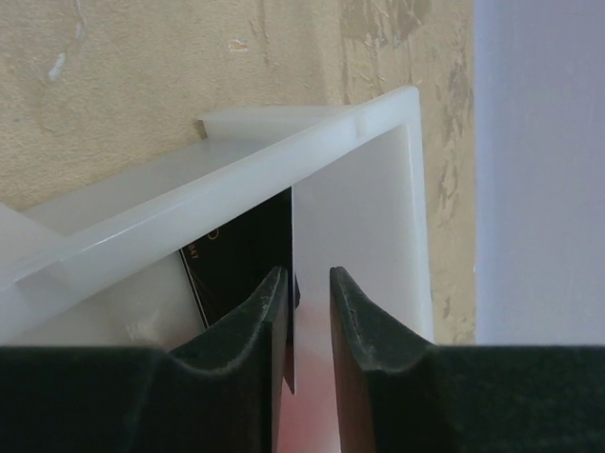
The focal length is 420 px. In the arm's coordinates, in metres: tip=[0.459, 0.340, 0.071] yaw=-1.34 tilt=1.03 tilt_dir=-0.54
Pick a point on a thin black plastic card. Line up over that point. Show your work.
Thin black plastic card: pixel (244, 253)
Where the gripper would land: (238, 253)
Gap right in the picture: about 0.003 m
Gap up in the picture: about -0.001 m
Picture right, in the arm's axes = (cos(yaw), sin(yaw)) = (cos(-1.34), sin(-1.34)) = (0.229, -0.973)
Picture up, in the arm's axes = (-sin(yaw), cos(yaw)) = (0.973, 0.229)
Move = gap right * picture right + gap up * picture up = 0.003 * (0.229, -0.973) + (-0.001) * (0.973, 0.229) = (0.000, -0.003) m
Goal = tip + move = (0.459, 0.340) + (0.000, -0.003) = (0.459, 0.337) m
Length of the move = sqrt(0.000^2 + (-0.003)^2) = 0.003 m
Already lined up (within 0.02 m)? 0.003 < 0.02, so yes
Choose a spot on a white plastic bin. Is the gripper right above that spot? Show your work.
White plastic bin: pixel (187, 201)
Where the gripper would land: (238, 253)
Gap right in the picture: about -0.060 m
Gap up in the picture: about 0.036 m
Picture right, in the arm's axes = (cos(yaw), sin(yaw)) = (cos(-1.34), sin(-1.34)) = (0.229, -0.973)
Picture up, in the arm's axes = (-sin(yaw), cos(yaw)) = (0.973, 0.229)
Move = gap right * picture right + gap up * picture up = -0.060 * (0.229, -0.973) + 0.036 * (0.973, 0.229) = (0.021, 0.067) m
Goal = tip + move = (0.459, 0.340) + (0.021, 0.067) = (0.480, 0.407) m
Length of the move = sqrt(0.021^2 + 0.067^2) = 0.070 m
Lined up (within 0.02 m)? 0.070 >= 0.02, so no
